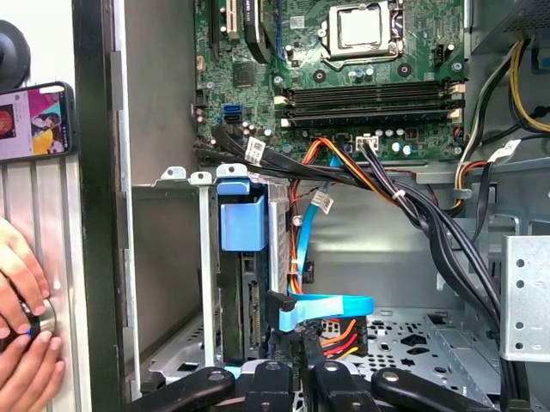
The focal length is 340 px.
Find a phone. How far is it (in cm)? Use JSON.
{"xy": [37, 113], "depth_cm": 37.1}
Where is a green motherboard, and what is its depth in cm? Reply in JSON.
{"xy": [287, 99], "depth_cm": 30.3}
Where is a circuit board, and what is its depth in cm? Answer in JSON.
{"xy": [232, 79], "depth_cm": 32.7}
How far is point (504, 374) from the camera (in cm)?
18.6
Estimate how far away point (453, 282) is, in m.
0.204
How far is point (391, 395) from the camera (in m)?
0.100
